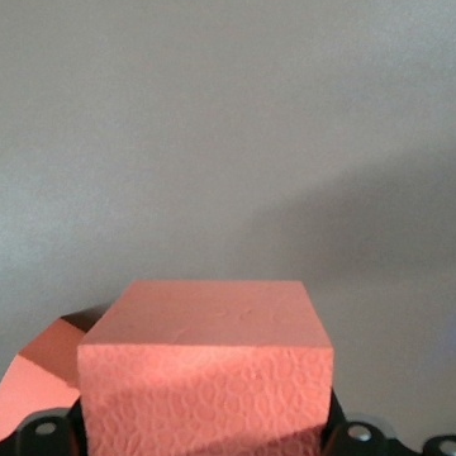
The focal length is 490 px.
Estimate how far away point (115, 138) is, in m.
0.298
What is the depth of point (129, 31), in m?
0.289
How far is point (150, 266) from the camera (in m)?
0.307
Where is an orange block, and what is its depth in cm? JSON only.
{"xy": [205, 374], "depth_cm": 11.4}
